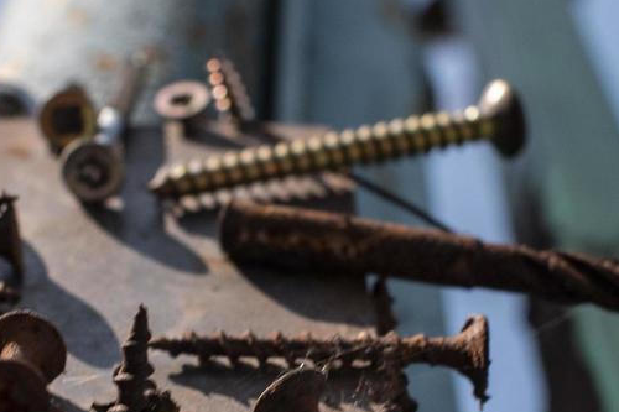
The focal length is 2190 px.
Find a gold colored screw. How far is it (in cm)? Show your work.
Position in the image: (355, 147)
Endpoints: (149, 187), (524, 113)
Span in the image = √((524 − 149)² + (187 − 113)²) = 382 px
Physical span ≈ 4.8 cm
Depth = focal length × physical span ÷ span in the image = 2190 × 4.8 ÷ 382 = 27.5 cm
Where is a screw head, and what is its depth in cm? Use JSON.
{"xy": [1, 406], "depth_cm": 20.2}
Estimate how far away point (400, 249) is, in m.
0.25
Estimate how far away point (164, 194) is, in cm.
26.8
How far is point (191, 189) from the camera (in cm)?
26.7
